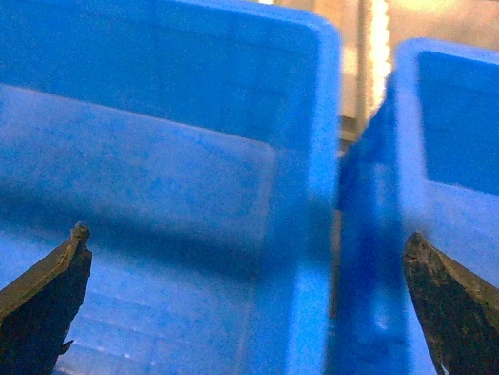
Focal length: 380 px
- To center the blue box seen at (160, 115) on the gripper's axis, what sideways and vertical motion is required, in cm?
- The gripper should go 7.1 centimetres to the left and 9.0 centimetres down.
